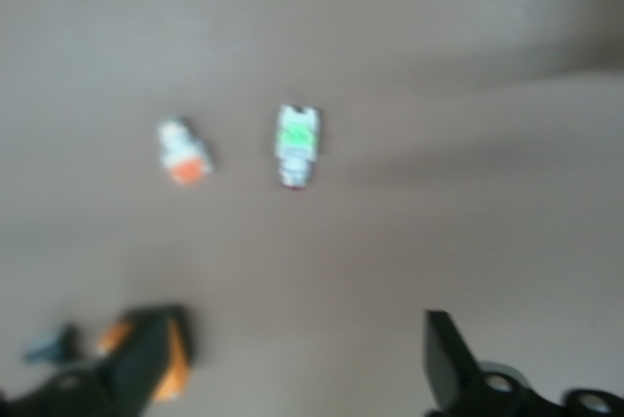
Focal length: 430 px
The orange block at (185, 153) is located 12.0 in from the end effector's fingertips.
